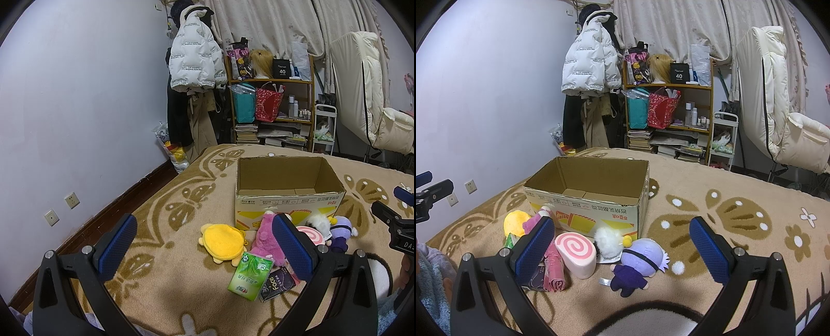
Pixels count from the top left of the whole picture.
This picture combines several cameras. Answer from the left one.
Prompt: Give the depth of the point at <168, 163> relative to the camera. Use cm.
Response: Its depth is about 152.9 centimeters.

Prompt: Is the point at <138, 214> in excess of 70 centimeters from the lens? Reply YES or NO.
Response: NO

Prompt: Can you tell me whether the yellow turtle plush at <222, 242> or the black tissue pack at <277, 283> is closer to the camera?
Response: Looks like the black tissue pack.

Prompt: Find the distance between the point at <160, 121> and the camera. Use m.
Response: Maybe 1.349 meters.

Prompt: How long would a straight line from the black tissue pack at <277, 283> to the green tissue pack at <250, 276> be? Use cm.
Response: Roughly 6.2 centimeters in a straight line.

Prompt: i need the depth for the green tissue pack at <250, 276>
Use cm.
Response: It's about 19.7 centimeters away.

